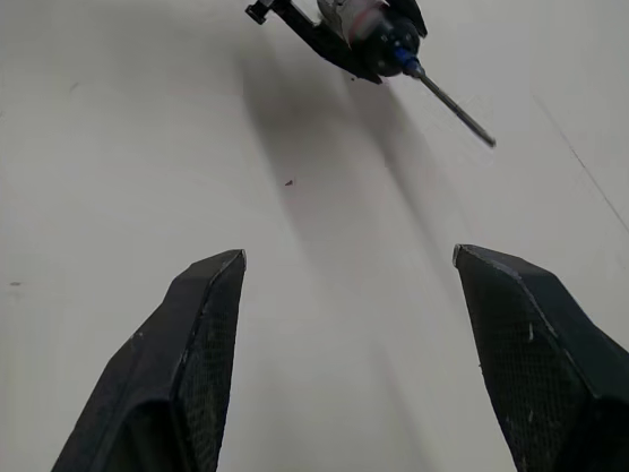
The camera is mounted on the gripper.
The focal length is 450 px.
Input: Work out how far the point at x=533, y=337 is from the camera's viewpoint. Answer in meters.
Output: That's 0.070 metres.
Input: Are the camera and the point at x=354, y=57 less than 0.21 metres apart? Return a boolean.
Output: False
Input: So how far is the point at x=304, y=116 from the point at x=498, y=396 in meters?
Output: Approximately 0.273 metres.
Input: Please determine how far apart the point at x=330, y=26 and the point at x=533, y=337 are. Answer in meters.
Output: Close to 0.265 metres.
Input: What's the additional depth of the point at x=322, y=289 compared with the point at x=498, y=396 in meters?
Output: Around 0.181 metres, I think.
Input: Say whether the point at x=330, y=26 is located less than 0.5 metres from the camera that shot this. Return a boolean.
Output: True
